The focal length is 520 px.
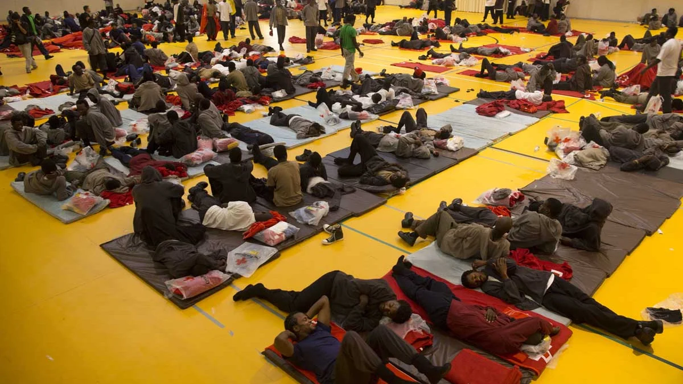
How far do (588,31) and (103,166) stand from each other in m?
24.7

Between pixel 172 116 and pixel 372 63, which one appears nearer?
pixel 172 116

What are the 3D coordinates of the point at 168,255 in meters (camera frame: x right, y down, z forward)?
(-2.53, 0.92, 7.56)

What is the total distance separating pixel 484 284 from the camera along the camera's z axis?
23.2ft

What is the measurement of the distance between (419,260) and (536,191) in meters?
3.39

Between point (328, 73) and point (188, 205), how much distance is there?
10.1 m

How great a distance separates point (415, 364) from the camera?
5336 mm

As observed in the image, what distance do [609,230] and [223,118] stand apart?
912cm

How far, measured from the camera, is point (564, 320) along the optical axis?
6.54 meters

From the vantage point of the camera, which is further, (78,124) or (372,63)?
(372,63)

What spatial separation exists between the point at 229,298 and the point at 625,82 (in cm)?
1490

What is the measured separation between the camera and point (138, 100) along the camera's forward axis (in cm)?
1513

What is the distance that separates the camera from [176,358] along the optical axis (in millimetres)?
6203

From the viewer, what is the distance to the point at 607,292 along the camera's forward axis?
7156 mm

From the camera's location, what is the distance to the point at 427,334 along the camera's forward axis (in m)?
6.23

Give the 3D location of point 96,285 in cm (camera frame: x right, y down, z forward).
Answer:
(-355, 136, 750)

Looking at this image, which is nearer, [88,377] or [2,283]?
[88,377]

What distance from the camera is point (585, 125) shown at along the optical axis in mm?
11672

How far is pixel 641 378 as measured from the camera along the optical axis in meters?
5.75

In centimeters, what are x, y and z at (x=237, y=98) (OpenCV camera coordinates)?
(-317, -285, 1572)

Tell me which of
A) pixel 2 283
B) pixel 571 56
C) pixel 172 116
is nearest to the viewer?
pixel 2 283

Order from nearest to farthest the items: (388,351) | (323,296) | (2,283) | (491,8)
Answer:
(388,351)
(323,296)
(2,283)
(491,8)

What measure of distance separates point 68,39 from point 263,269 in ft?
79.4
